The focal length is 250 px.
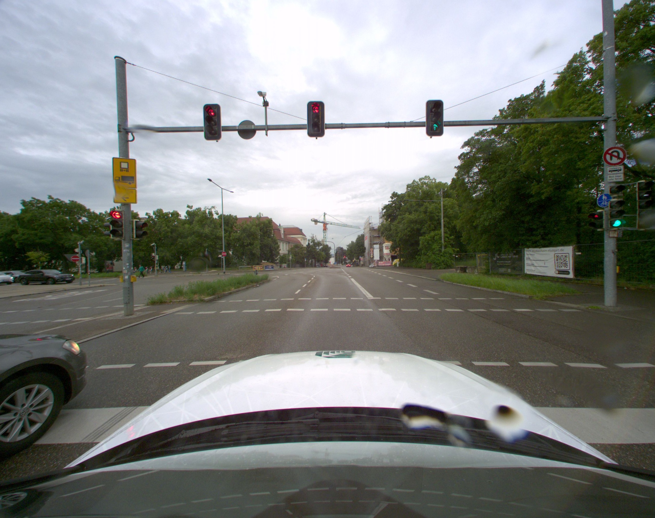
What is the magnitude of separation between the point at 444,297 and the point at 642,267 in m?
8.98

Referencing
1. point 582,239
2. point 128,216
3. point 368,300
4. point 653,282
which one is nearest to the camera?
point 368,300

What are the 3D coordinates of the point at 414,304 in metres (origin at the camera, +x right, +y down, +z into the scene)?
(2.82, 1.57, 8.39)

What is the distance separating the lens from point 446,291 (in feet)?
38.9

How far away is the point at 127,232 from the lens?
48.2 m

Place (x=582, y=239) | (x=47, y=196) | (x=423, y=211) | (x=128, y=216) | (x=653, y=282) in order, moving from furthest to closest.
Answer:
(x=128, y=216), (x=47, y=196), (x=423, y=211), (x=582, y=239), (x=653, y=282)

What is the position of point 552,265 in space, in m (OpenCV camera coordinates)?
(13.18, 0.49, 14.65)

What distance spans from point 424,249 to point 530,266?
19.1 m

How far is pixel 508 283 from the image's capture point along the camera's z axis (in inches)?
455

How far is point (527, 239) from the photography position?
1630cm

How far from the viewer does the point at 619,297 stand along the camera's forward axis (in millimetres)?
8516

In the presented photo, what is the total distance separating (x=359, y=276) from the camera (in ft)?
73.1

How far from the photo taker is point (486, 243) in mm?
18296

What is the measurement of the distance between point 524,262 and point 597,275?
3536mm

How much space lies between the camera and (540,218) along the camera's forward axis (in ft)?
50.5

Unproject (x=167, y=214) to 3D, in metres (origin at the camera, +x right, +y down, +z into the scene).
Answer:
(-33.49, -8.73, 49.86)

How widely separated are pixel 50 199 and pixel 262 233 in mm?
34644

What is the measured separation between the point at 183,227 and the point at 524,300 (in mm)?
64635

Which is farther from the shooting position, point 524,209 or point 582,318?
point 524,209

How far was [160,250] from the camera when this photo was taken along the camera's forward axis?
4777 cm

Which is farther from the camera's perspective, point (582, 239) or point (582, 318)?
point (582, 239)

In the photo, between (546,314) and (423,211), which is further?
(423,211)

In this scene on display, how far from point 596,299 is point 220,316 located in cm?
1257
